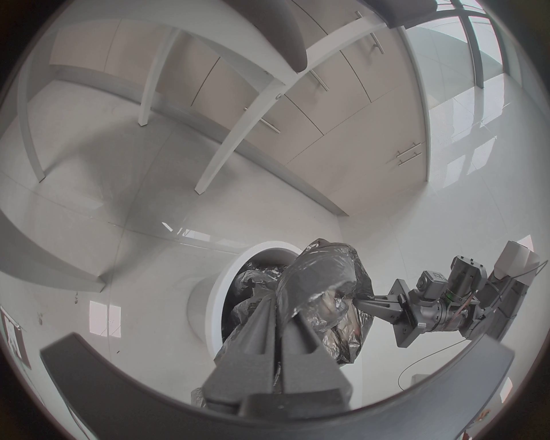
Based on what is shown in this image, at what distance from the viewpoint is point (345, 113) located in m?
0.431

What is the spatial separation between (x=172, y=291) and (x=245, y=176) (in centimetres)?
50.7

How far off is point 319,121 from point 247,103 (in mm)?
263

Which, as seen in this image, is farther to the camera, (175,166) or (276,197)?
(276,197)

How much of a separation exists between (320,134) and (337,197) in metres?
0.494

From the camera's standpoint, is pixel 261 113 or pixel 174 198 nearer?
pixel 261 113

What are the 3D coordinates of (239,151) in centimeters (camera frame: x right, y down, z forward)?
(-16.3, -31.8, 64.3)

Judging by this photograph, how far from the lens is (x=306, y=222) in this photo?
833 millimetres

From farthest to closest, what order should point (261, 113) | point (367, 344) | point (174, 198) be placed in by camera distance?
point (367, 344) → point (174, 198) → point (261, 113)

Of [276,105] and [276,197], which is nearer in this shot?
[276,105]

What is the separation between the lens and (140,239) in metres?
0.272

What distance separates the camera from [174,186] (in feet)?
1.247

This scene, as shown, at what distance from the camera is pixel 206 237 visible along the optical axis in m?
0.402

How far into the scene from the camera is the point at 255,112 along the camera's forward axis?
236 mm

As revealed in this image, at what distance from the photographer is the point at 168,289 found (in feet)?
0.908

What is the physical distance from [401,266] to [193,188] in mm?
1201

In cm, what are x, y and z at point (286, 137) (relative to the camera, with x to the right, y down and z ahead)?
(4.5, -32.3, 53.2)

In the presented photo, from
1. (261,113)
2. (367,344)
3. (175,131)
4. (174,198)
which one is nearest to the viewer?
(261,113)

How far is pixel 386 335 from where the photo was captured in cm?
65.2

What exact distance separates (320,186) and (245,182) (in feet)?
1.409

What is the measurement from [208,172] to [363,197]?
37.99 inches

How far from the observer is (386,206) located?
3.094 feet

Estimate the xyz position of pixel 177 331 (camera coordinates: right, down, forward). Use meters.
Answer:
(-0.219, 0.251, 0.247)
